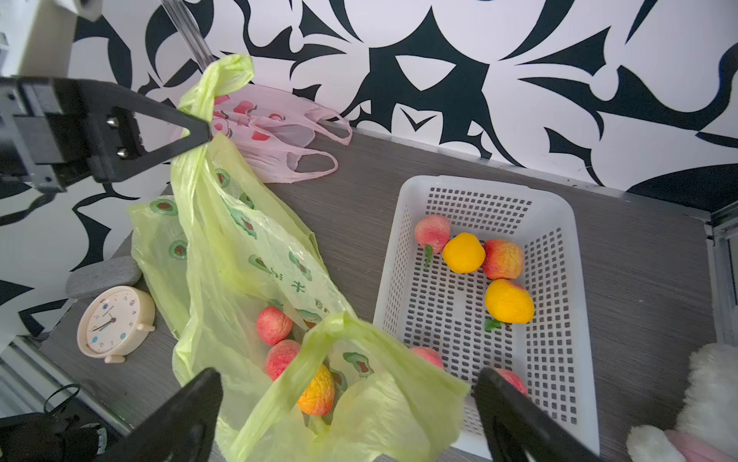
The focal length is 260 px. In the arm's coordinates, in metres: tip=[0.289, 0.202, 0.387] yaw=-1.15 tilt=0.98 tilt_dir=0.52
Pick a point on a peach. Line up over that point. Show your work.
Peach: pixel (503, 260)
Going straight down, the gripper lands at: (391, 386)
Offset right in the image ≈ 0.189 m
Offset up in the image ≈ 0.163 m
Image right, in the arm's axes = (cos(yaw), sin(yaw)) = (cos(-1.15), sin(-1.15)) = (0.408, -0.913)
Image up, in the arm's axes = (-sin(yaw), cos(yaw)) = (0.913, 0.408)
Move = offset right × image right + offset up × image up = 0.189 × (0.408, -0.913) + 0.163 × (0.913, 0.408) = (0.226, -0.106) m
New position = tip + move = (0.289, 0.202) + (0.226, -0.106) = (0.515, 0.096) m
Length of the move = √(0.226² + (-0.106)²) = 0.250 m
Lined up already (within 0.02 m)? 0.250 ≥ 0.02, so no
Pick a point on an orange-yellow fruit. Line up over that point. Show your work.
Orange-yellow fruit: pixel (508, 300)
Going straight down, the gripper lands at: (391, 386)
Offset right in the image ≈ 0.184 m
Offset up in the image ≈ 0.105 m
Image right, in the arm's axes = (cos(yaw), sin(yaw)) = (cos(-1.15), sin(-1.15)) = (0.408, -0.913)
Image up, in the arm's axes = (-sin(yaw), cos(yaw)) = (0.913, 0.408)
Move = offset right × image right + offset up × image up = 0.184 × (0.408, -0.913) + 0.105 × (0.913, 0.408) = (0.171, -0.125) m
New position = tip + move = (0.289, 0.202) + (0.171, -0.125) = (0.460, 0.077) m
Length of the move = √(0.171² + (-0.125)²) = 0.212 m
Lined up already (within 0.02 m)? 0.212 ≥ 0.02, so no
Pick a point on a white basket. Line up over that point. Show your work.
White basket: pixel (431, 310)
Going straight down, the gripper lands at: (391, 386)
Offset right in the image ≈ 0.078 m
Offset up in the image ≈ 0.110 m
Image right, in the arm's axes = (cos(yaw), sin(yaw)) = (cos(-1.15), sin(-1.15)) = (0.408, -0.913)
Image up, in the arm's axes = (-sin(yaw), cos(yaw)) = (0.913, 0.408)
Move = offset right × image right + offset up × image up = 0.078 × (0.408, -0.913) + 0.110 × (0.913, 0.408) = (0.132, -0.026) m
New position = tip + move = (0.289, 0.202) + (0.132, -0.026) = (0.421, 0.176) m
Length of the move = √(0.132² + (-0.026)²) = 0.135 m
Lined up already (within 0.02 m)? 0.135 ≥ 0.02, so no
